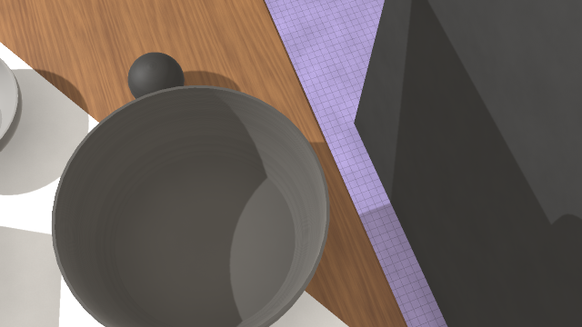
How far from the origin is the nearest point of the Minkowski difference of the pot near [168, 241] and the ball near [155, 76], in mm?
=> 26
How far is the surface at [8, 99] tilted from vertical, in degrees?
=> 56
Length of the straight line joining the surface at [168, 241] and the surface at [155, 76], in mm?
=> 113
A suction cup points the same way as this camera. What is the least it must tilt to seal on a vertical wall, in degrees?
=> 68
